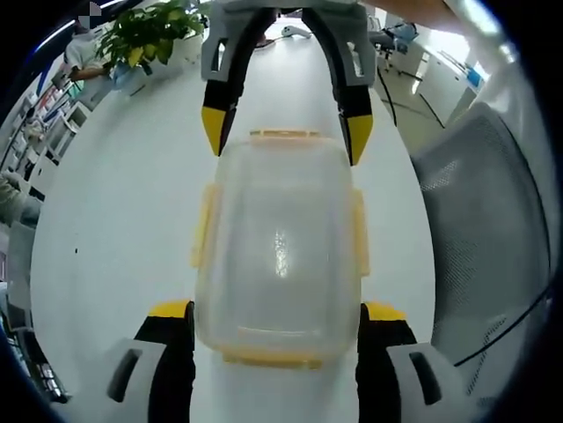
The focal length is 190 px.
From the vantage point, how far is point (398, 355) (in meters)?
0.05

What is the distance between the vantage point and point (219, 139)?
0.14 meters

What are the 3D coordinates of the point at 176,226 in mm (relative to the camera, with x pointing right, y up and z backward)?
(-130, -10, -209)

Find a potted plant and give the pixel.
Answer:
(145,31)

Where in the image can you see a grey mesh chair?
[479, 220]

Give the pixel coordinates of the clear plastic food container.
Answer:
(280, 256)

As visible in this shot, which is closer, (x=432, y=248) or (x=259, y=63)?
(x=432, y=248)

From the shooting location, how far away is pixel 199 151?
0.824 ft

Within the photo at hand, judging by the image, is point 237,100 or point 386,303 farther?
point 386,303

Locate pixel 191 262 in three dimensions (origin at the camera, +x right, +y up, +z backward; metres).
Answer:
(-0.099, -0.050, -0.188)

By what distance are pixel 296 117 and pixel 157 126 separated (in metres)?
0.28

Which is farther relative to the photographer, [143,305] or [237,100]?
[143,305]

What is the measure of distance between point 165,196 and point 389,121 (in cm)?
39.5

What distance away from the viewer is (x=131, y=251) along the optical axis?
0.20 metres

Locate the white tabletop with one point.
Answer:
[114,229]

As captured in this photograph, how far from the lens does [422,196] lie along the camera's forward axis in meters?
0.21

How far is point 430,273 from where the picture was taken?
0.566 feet

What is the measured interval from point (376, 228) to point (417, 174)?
14.8cm

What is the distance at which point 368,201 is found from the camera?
0.689ft

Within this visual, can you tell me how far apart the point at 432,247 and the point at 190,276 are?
0.31 metres

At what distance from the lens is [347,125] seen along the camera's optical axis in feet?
0.38
